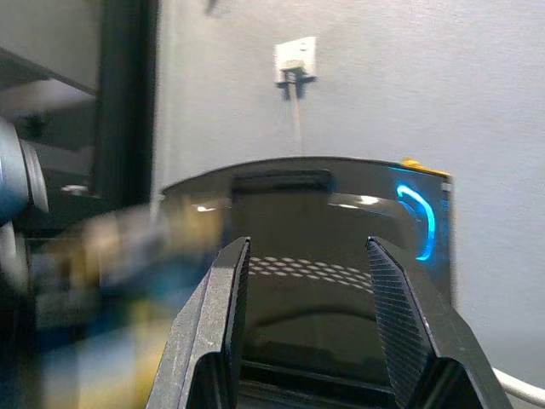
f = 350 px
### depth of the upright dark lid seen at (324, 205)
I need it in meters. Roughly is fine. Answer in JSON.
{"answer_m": 0.43}

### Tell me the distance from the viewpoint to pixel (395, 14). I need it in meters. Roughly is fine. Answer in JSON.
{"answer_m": 0.60}

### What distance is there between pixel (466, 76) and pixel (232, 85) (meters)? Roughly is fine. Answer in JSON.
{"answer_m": 0.43}

